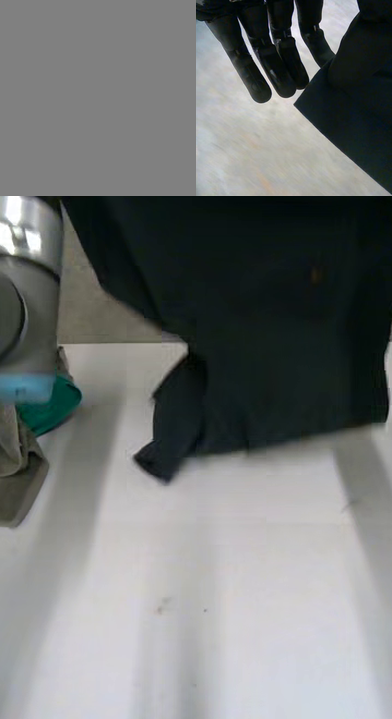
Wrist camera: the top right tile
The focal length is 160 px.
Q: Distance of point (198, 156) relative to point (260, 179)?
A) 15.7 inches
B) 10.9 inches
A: B)
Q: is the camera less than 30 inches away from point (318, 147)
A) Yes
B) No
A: A)
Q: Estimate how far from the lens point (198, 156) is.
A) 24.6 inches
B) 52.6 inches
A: A)
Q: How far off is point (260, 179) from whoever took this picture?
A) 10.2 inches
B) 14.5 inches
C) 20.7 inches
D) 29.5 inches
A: C)
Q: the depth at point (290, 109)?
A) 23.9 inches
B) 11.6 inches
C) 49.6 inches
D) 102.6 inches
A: A)
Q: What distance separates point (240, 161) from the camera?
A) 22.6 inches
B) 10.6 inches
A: A)
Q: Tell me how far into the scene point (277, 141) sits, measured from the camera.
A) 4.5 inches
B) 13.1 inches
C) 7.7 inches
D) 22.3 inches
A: D)
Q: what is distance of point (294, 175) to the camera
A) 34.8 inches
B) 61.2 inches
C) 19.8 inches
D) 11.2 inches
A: C)
